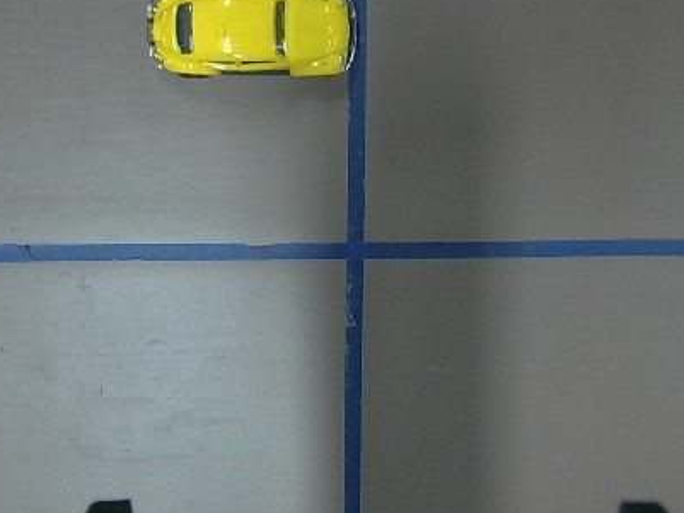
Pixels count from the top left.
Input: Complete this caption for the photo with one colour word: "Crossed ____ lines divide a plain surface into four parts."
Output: Blue
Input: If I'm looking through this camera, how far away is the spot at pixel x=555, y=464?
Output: 50.6 cm
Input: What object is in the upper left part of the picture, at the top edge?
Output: It is a yellow toy car.
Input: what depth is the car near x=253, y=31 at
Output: 40.9 cm
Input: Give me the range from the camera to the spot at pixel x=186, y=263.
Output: 46.2 cm
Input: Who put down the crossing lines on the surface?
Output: The photo doesn't show who put the lines there, so I can't tell.
